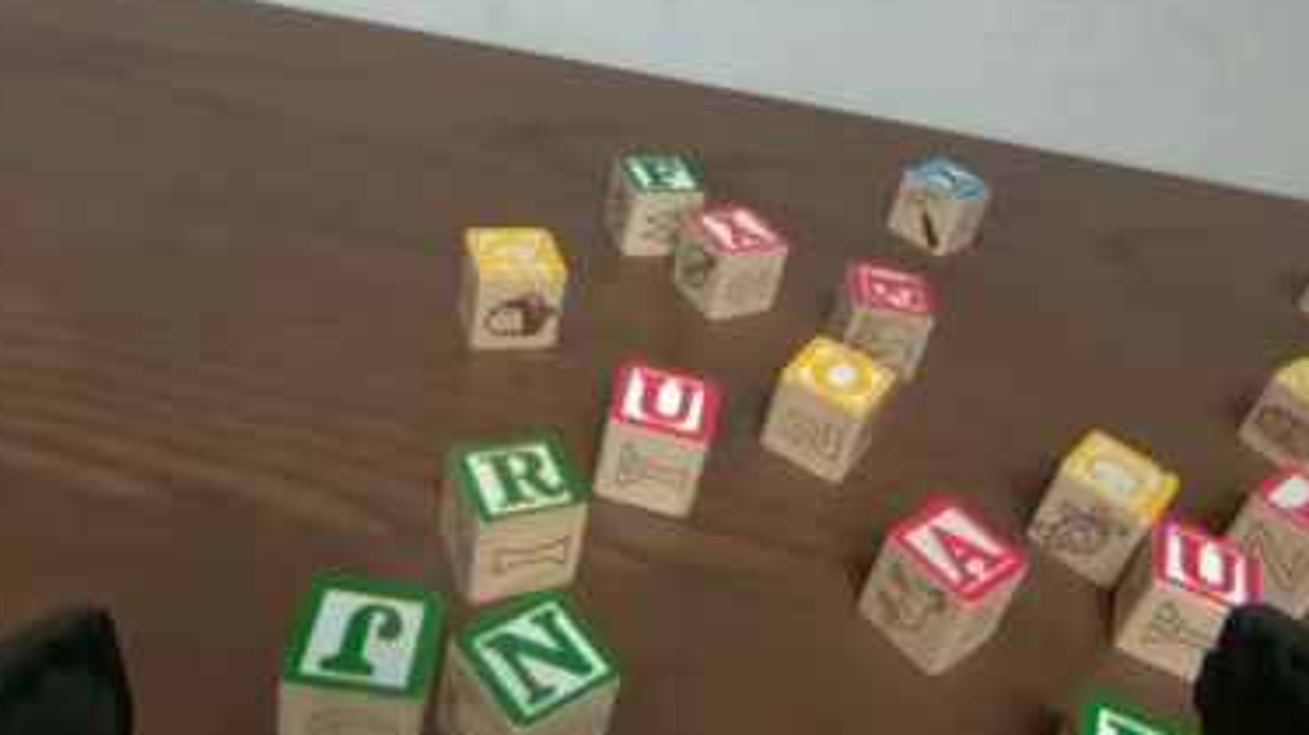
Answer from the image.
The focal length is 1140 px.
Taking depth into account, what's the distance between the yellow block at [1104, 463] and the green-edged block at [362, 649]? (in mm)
around 230 millimetres
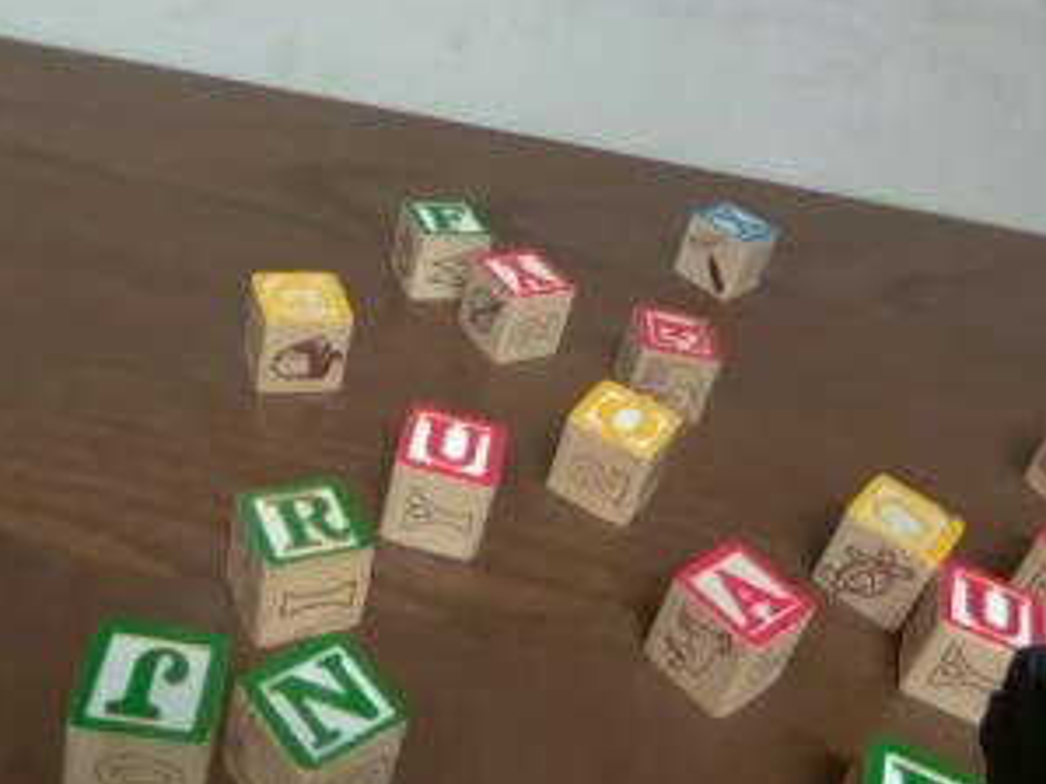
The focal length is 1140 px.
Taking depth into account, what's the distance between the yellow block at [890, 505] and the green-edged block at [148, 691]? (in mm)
around 231 millimetres
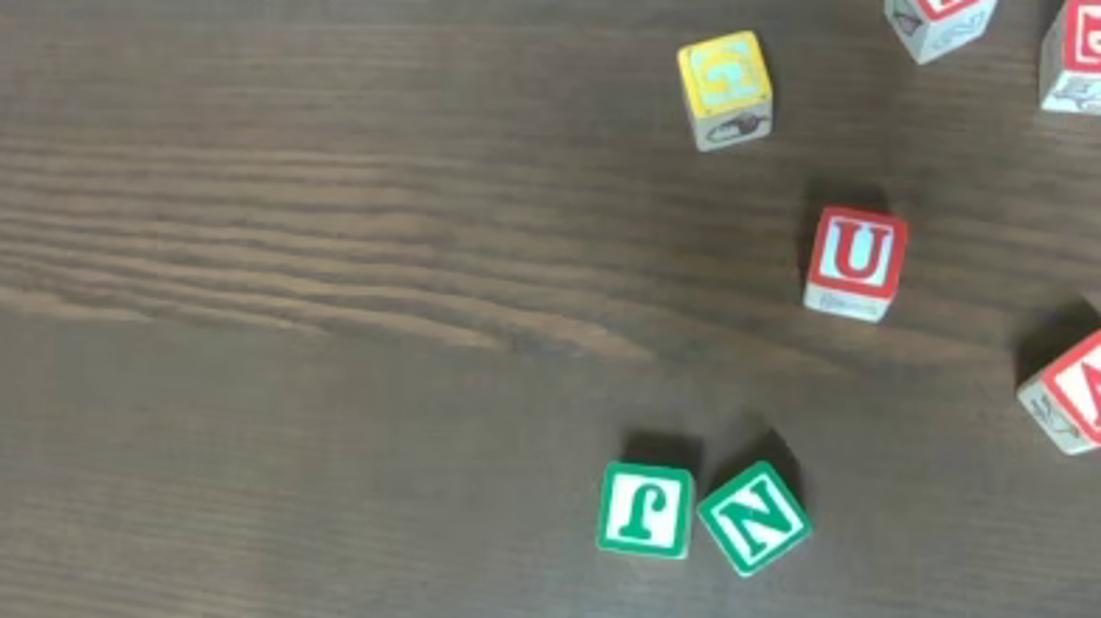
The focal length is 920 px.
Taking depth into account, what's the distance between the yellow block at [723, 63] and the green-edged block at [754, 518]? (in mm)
around 169 millimetres
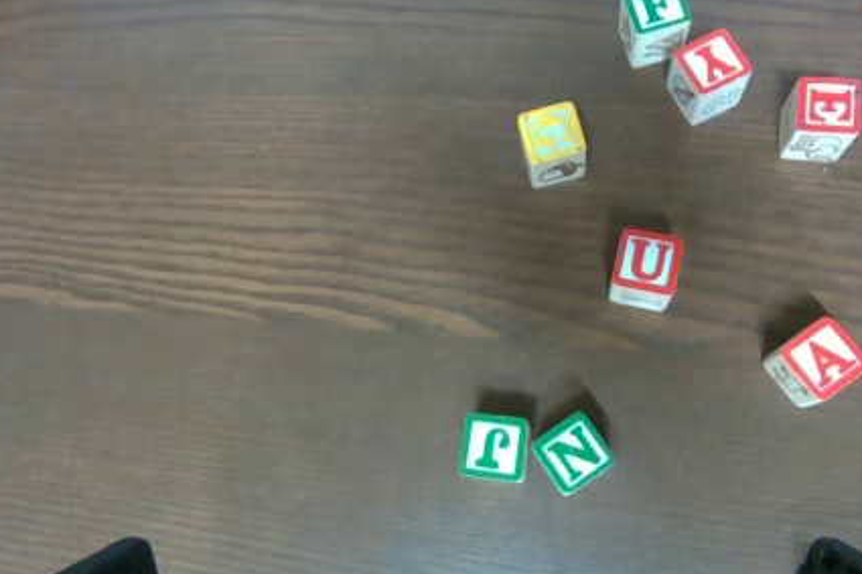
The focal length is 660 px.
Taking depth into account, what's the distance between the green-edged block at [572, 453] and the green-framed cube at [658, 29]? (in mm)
around 227 millimetres
